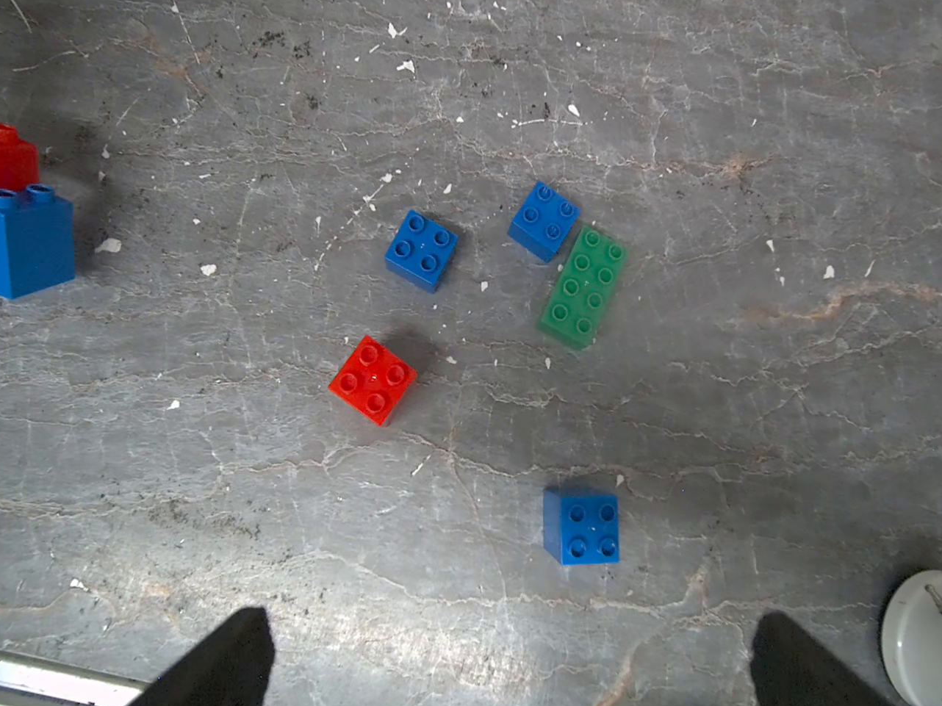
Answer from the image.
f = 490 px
- Would choosing the blue end brick located at (580, 514) be an error if the request was for whichever of the blue end brick located at (580, 514) and the red square located at (375, 377) is further right in the image?
- no
- If a cursor that belongs on the long green brick located at (576, 306) sat on the red square located at (375, 377) instead, which way would it be off, right or left?
- left
- If the photo is trimmed a little at a time from the bottom, which of the long green brick located at (576, 306) or the blue end brick located at (580, 514) gets cut off first?
- the blue end brick
